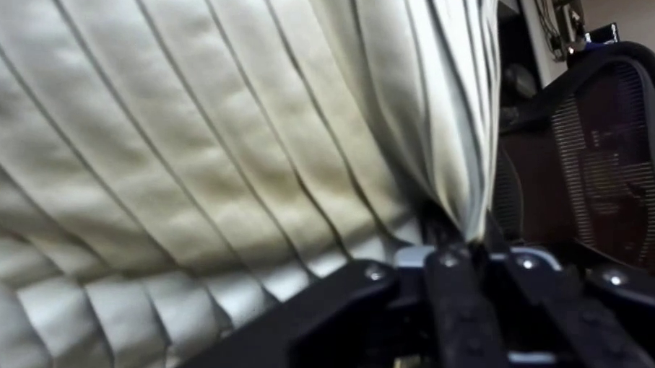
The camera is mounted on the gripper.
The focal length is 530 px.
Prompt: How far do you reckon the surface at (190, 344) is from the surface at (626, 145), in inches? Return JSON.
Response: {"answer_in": 50.1}

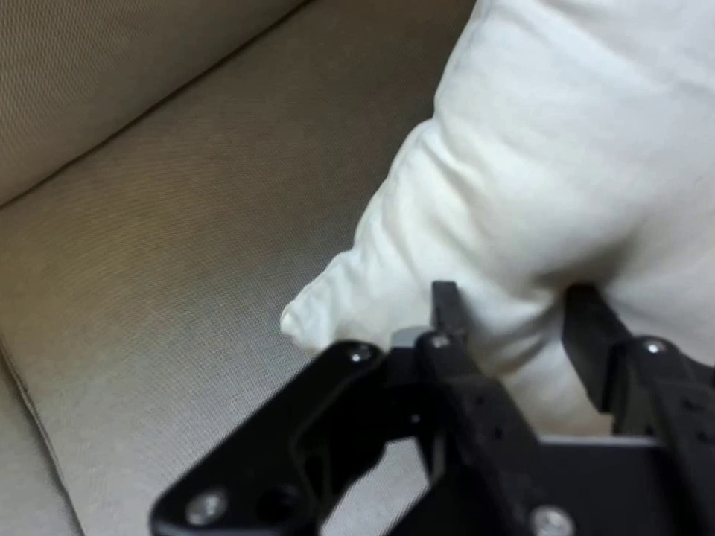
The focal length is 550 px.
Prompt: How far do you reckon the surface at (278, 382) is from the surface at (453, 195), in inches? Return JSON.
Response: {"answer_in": 8.4}

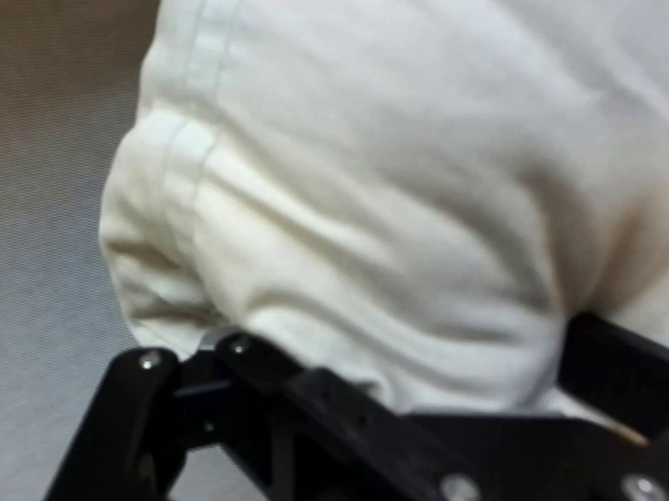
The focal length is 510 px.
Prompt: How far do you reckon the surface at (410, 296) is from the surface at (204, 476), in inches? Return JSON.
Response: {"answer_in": 8.1}

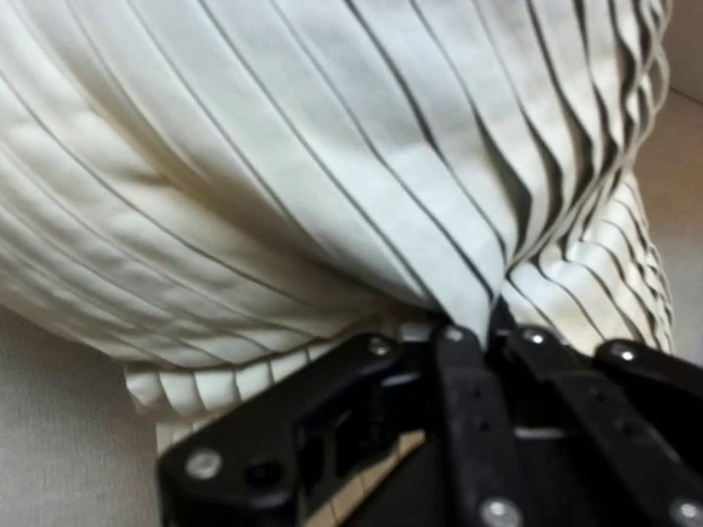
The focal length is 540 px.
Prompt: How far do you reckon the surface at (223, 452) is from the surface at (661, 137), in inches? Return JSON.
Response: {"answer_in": 16.7}

